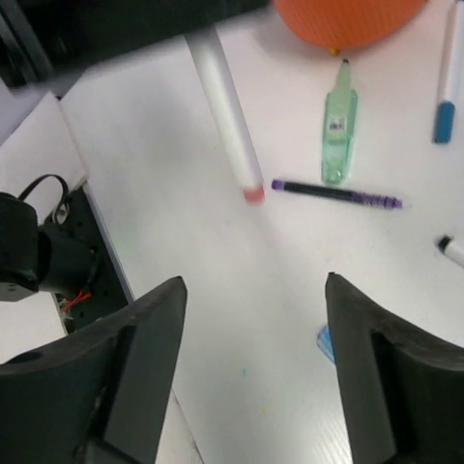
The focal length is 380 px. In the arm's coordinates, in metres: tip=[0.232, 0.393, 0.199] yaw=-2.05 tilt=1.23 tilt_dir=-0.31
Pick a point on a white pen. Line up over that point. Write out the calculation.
White pen: pixel (454, 50)
Going straight down, the gripper lands at: (358, 320)
Gap right in the picture ≈ 0.099 m
Gap up in the picture ≈ 0.200 m
Picture right, in the arm's axes = (cos(yaw), sin(yaw)) = (cos(-2.05), sin(-2.05)) = (-0.461, -0.887)
Picture up, in the arm's axes = (-sin(yaw), cos(yaw)) = (0.887, -0.461)
Move = gap right × picture right + gap up × picture up = 0.099 × (-0.461, -0.887) + 0.200 × (0.887, -0.461) = (0.132, -0.180) m
Goal = tip + move = (0.232, 0.393) + (0.132, -0.180) = (0.364, 0.213) m
Distance to move = √(0.132² + (-0.180)²) = 0.223 m
Lined up to begin with (within 0.02 m)? 0.223 ≥ 0.02, so no
